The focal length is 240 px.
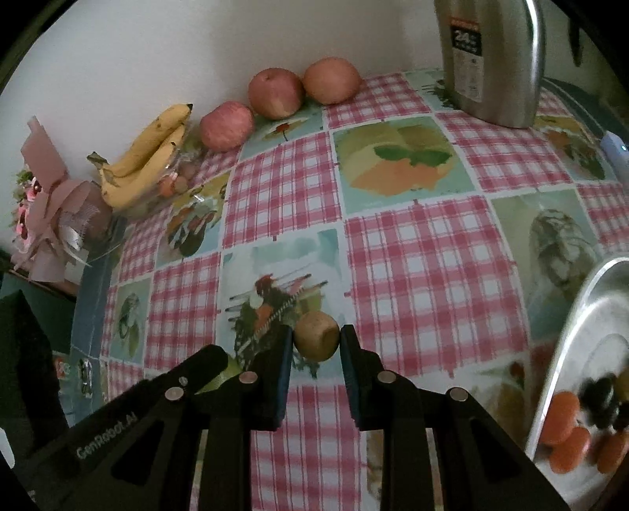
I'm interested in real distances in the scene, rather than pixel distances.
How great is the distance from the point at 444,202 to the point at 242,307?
18.5 cm

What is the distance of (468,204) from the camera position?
6.11 inches

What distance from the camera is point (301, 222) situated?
203 millimetres

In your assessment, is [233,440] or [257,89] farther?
[257,89]

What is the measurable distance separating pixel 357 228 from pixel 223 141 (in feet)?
0.737

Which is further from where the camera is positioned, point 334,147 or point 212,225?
point 212,225

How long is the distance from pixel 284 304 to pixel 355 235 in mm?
76

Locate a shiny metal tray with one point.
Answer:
(582, 315)

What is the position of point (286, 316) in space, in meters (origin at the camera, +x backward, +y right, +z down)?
(-0.179, -0.020, 0.035)

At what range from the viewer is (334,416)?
5.51 inches

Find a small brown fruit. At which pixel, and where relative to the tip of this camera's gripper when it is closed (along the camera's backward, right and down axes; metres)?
(317, 340), offset (0.019, 0.001, -0.003)

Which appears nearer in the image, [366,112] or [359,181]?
[359,181]

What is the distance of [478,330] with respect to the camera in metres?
0.126

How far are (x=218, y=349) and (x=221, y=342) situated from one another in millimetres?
67

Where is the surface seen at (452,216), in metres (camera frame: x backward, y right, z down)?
(-0.158, 0.105, -0.040)

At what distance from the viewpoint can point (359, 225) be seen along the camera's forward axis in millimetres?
183

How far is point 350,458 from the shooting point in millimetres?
124

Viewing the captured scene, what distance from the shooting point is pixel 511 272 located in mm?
127

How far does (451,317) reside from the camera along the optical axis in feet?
0.446

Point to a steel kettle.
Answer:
(491, 59)
